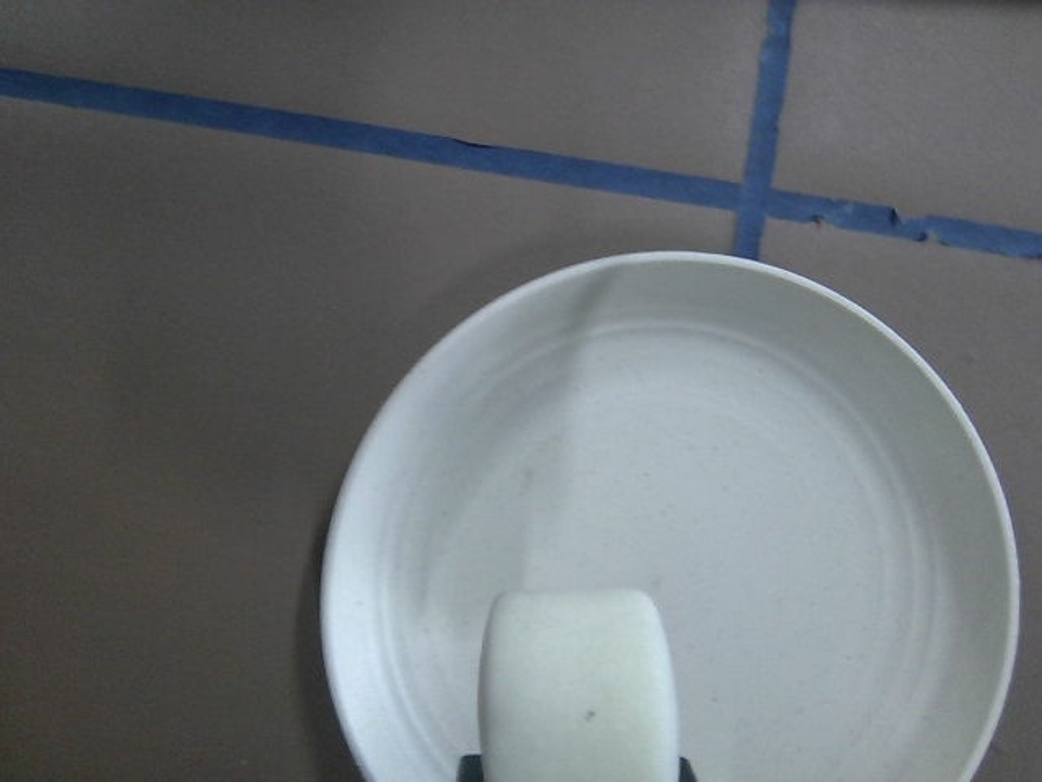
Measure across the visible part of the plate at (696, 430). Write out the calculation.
Real size: about 19.8 cm
Edges: (334, 517), (1008, 517)
Apparent size = 1008 - 334 = 674 px
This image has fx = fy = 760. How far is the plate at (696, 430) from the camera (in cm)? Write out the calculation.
Depth = focal length * real size / apparent size = 760 * 19.8 / 674 = 22.3 cm
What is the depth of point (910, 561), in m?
0.239
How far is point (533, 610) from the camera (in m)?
0.154
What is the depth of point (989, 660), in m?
0.225
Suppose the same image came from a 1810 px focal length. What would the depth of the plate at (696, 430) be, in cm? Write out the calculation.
Depth = focal length * real size / apparent size = 1810 * 19.8 / 674 = 53.2 cm
